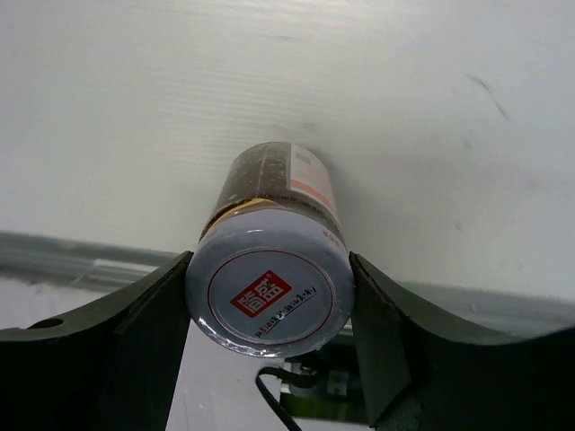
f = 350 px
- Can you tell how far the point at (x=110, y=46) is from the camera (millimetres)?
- About 219 millimetres
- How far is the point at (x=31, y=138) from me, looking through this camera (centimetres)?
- About 25.1 centimetres
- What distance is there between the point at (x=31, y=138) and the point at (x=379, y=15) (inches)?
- About 9.8 inches
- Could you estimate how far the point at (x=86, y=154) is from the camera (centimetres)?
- About 25.2 centimetres
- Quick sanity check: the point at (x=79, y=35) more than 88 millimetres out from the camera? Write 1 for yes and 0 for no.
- 1
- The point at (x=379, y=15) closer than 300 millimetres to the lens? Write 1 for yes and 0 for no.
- 1
